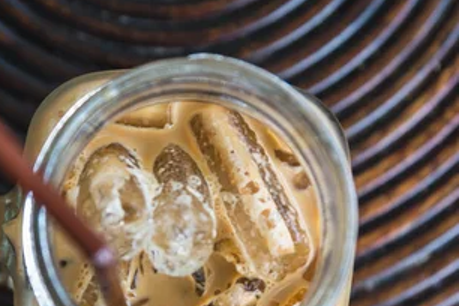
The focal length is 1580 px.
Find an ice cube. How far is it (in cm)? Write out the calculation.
Pixel: (252, 194)
Edge pixels: (210, 108), (290, 272)
Apparent size = √((290 - 210)² + (272 - 108)²) = 182 px
Actual size ≈ 4.3 cm
Distance = focal length · actual size / apparent size = 1580 · 4.3 / 182 = 37.3 cm
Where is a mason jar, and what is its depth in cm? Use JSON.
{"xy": [38, 266], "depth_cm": 36.3}
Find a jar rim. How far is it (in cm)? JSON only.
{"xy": [251, 102], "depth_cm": 37.6}
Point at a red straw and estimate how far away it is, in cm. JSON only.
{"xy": [44, 195], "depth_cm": 32.8}
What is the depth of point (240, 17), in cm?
44.6
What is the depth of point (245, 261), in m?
0.374
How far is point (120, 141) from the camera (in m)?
0.379
